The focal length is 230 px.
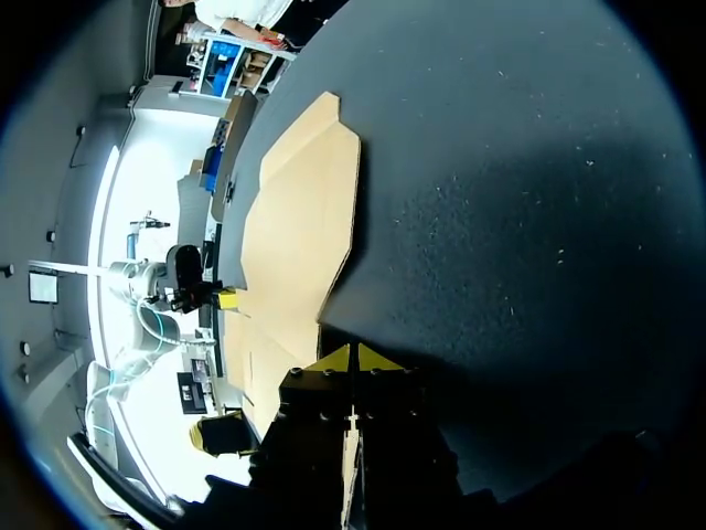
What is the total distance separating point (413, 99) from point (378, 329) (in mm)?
109

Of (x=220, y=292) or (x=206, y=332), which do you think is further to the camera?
(x=206, y=332)

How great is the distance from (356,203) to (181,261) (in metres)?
0.35

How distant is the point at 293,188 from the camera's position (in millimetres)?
182

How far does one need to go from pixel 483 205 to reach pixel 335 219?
3.25 inches

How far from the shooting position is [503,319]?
5.8cm

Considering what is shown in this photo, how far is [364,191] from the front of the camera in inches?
4.45

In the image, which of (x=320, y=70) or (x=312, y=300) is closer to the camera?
(x=312, y=300)

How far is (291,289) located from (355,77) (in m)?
0.17

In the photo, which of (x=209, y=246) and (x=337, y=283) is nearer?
(x=337, y=283)

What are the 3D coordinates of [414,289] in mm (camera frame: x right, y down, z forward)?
(22, 9, 86)

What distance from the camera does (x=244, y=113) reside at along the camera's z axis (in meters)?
1.62

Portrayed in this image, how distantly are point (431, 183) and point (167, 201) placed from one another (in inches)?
141.89

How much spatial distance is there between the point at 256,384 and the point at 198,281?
0.22 metres

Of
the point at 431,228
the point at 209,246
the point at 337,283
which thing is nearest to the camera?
the point at 431,228

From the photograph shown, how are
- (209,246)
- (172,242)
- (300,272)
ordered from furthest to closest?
(172,242)
(209,246)
(300,272)

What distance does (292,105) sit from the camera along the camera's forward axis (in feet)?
0.78

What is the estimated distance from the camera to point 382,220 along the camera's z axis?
10.2 cm

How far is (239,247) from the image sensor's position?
0.37m

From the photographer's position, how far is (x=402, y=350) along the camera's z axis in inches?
3.45

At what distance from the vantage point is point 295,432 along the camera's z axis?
55 millimetres

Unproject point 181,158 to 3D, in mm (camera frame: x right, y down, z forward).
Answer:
(-2486, -1529, 2359)

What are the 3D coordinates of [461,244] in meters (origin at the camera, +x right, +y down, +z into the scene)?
(0.035, -0.007, 0.071)
